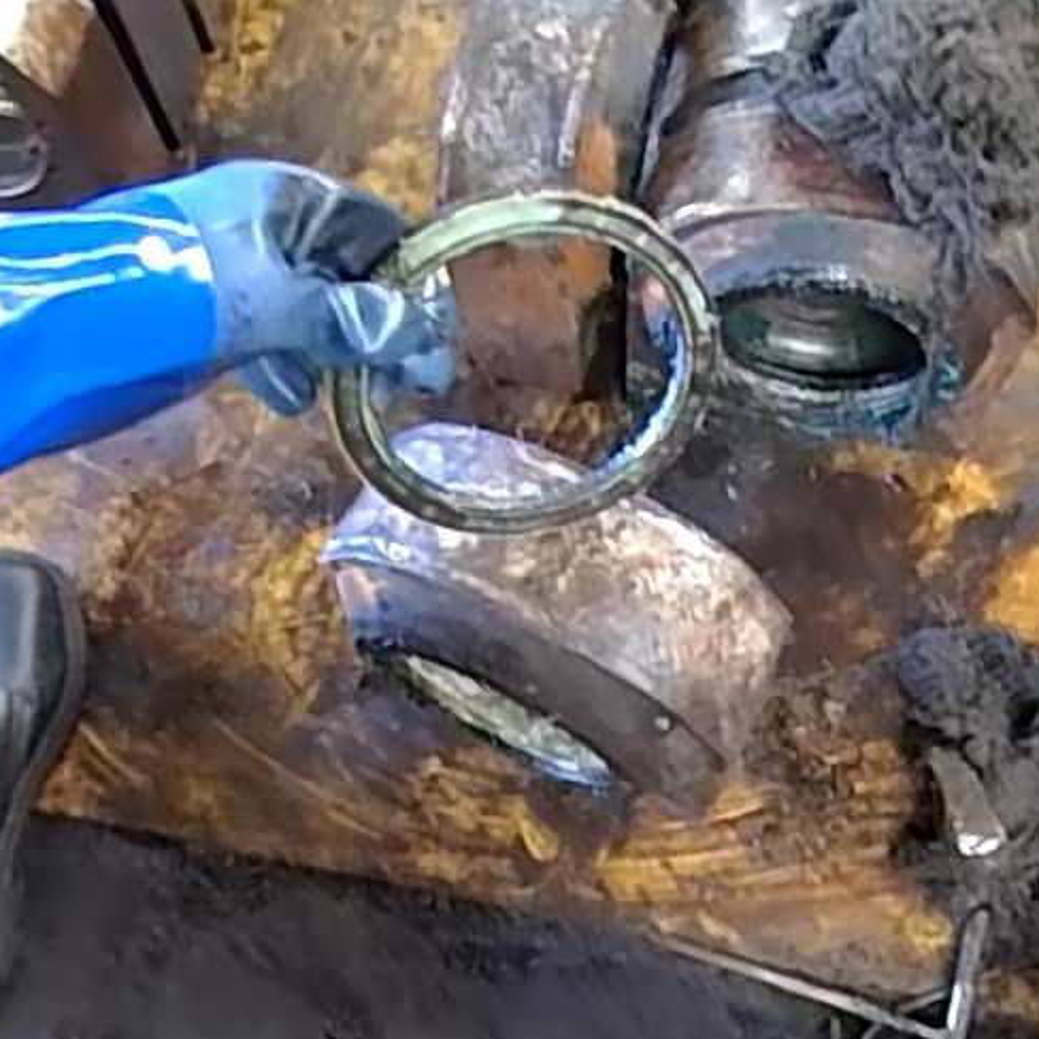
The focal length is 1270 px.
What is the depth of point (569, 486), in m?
0.52
